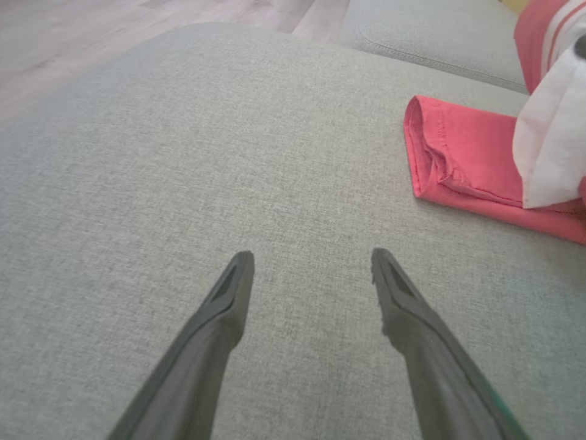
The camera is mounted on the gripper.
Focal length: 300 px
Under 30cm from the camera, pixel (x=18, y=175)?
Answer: Yep.
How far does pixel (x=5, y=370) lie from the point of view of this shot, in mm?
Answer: 122mm.
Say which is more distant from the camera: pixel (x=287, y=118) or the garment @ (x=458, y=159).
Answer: Pixel (x=287, y=118).
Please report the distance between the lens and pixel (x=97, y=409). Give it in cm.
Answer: 11.7cm.
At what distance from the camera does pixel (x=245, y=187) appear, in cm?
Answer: 18.4cm.
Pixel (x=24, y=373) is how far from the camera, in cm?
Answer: 12.2cm.
